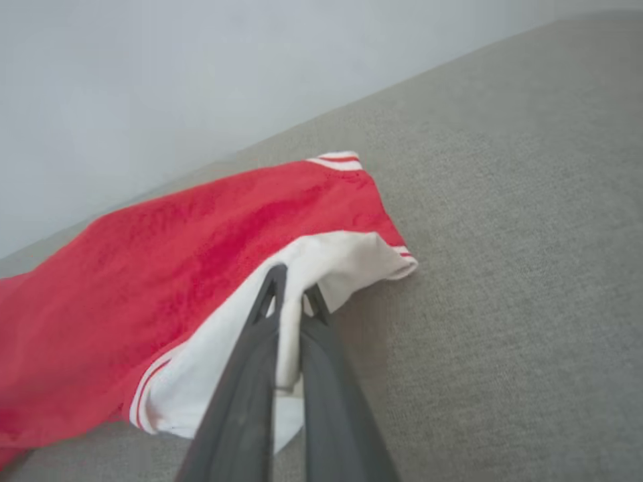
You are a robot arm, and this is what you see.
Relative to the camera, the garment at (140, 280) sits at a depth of 17.3 centimetres.
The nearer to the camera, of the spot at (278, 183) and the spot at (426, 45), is the spot at (278, 183).
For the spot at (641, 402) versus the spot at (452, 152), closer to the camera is the spot at (641, 402).
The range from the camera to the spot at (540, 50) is 30.6 centimetres.
